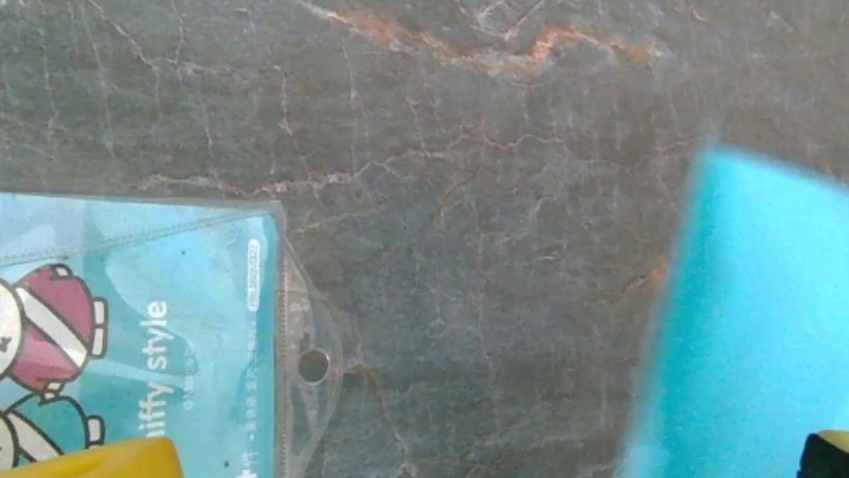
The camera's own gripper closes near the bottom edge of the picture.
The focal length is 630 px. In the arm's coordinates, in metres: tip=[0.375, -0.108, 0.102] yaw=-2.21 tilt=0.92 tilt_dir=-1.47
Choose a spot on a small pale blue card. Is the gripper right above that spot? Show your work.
Small pale blue card: pixel (124, 315)
Spot straight below the gripper: (250, 406)
Error right in the picture ~ -0.030 m
Error up in the picture ~ 0.023 m
Picture right, in the arm's axes = (cos(yaw), sin(yaw)) = (cos(-2.21), sin(-2.21)) = (-0.597, -0.803)
Picture up, in the arm's axes = (-sin(yaw), cos(yaw)) = (0.803, -0.597)
Move = error right * picture right + error up * picture up = -0.030 * (-0.597, -0.803) + 0.023 * (0.803, -0.597) = (0.036, 0.010) m
Goal = tip + move = (0.375, -0.108) + (0.036, 0.010) = (0.411, -0.098) m
Distance to move = sqrt(0.036**2 + 0.010**2) = 0.037 m
Lined up (within 0.02 m)? 0.037 >= 0.02, so no
